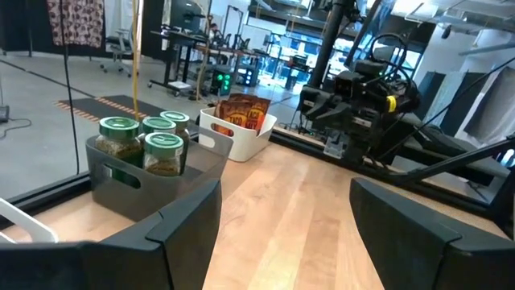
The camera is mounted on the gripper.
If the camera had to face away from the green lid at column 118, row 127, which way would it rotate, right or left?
right
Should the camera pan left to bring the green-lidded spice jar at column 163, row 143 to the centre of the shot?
yes
